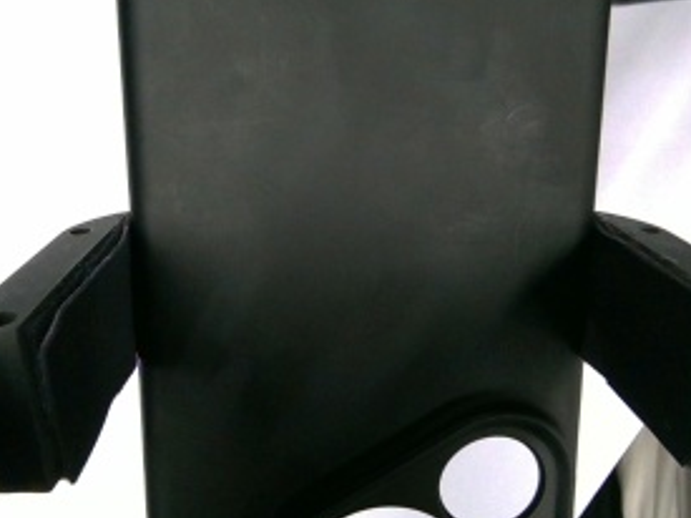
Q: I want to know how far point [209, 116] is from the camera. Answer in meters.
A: about 0.076 m
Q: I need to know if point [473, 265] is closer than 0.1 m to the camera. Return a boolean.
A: true
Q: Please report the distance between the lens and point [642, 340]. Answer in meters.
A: about 0.075 m
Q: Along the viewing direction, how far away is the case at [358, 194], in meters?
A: about 0.079 m
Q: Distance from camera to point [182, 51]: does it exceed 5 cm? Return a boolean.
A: true
